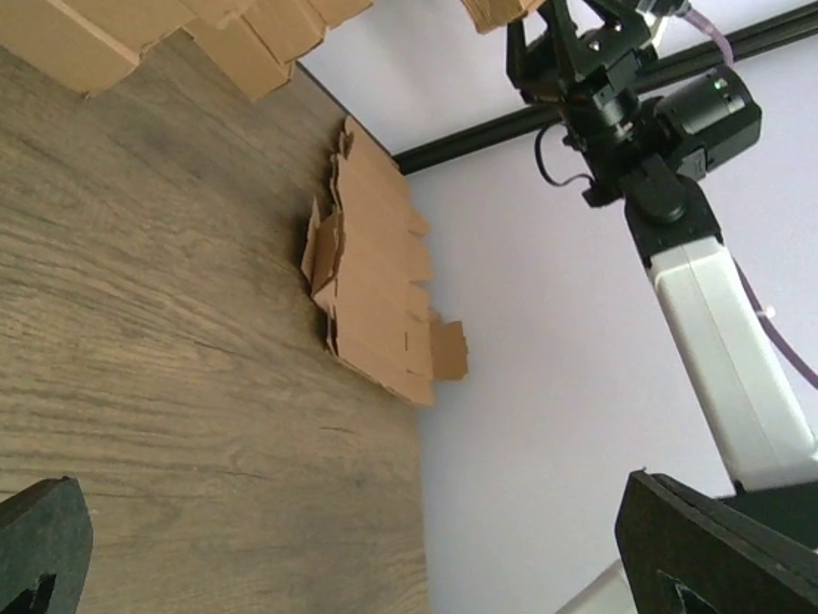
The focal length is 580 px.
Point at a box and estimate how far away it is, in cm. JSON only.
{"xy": [366, 261], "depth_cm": 75.7}
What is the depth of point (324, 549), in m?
0.57
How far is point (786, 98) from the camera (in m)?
0.73
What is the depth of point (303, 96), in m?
0.74
